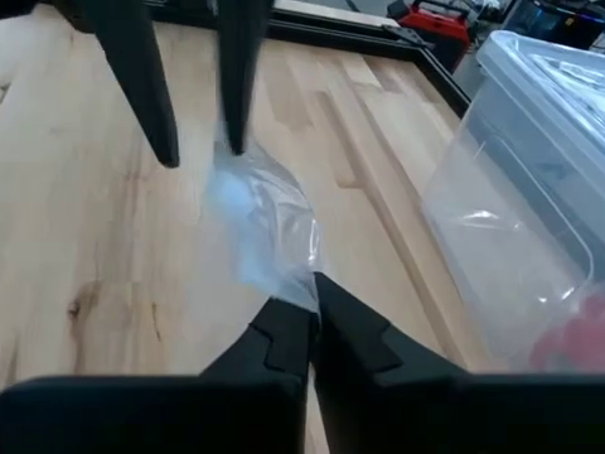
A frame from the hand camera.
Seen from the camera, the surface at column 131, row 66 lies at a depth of 0.112m.
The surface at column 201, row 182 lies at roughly 0.346m from the camera.
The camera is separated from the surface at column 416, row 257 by 0.360m.
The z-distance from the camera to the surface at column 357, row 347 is 0.067m.
